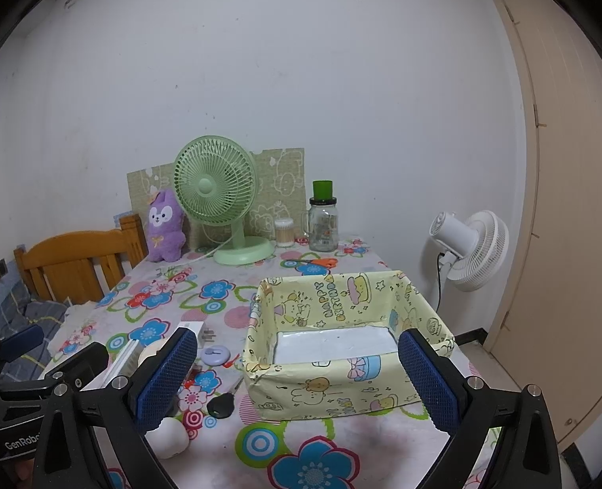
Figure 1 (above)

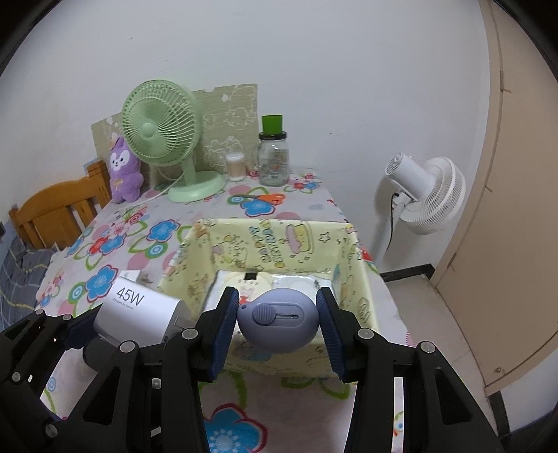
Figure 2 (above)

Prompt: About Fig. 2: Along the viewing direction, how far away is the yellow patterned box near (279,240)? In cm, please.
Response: 27 cm.

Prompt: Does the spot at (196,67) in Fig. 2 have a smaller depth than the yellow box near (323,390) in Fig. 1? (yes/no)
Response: No.

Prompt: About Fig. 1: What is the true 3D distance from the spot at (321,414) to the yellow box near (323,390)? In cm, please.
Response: 5 cm.

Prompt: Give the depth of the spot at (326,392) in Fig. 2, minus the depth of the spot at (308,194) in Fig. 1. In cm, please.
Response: -57 cm.

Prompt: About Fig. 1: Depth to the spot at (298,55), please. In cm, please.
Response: 59 cm.

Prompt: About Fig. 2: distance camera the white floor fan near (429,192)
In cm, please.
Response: 54 cm.

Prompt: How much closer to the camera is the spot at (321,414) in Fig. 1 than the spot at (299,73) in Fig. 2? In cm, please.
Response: 29 cm.

